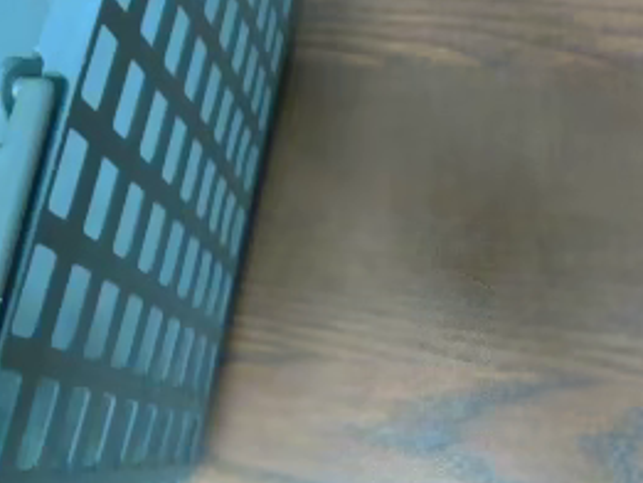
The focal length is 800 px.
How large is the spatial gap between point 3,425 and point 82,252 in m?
0.056

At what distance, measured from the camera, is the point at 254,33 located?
1.306 ft

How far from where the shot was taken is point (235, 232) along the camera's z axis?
1.401 feet

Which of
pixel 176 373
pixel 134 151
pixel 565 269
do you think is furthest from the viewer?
pixel 565 269

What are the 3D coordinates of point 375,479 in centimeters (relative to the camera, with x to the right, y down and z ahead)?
(2.8, 12.1, 41.9)

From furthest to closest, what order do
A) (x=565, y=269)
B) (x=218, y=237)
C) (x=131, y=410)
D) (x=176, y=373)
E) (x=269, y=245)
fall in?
(x=269, y=245) → (x=565, y=269) → (x=218, y=237) → (x=176, y=373) → (x=131, y=410)

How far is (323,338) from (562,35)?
0.224m

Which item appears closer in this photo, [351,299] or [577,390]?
[577,390]

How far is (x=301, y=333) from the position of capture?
1.467 ft

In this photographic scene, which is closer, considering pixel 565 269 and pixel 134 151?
pixel 134 151

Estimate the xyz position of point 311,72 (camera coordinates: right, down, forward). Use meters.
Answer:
(-0.006, -0.104, 0.489)

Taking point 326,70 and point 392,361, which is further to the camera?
point 326,70

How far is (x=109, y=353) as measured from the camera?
0.897 feet

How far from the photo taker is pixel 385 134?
468 mm

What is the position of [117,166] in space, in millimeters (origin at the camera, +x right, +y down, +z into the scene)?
(-65, -24, 257)

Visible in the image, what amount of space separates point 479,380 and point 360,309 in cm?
7.4

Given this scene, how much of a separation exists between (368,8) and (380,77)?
5.0 cm

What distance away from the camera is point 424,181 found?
0.455 meters

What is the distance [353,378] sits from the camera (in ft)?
1.426

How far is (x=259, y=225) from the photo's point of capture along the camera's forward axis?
0.470 m

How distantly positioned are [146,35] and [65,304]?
9.4 centimetres

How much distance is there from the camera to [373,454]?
42.2 centimetres

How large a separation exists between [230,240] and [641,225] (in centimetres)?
21.8
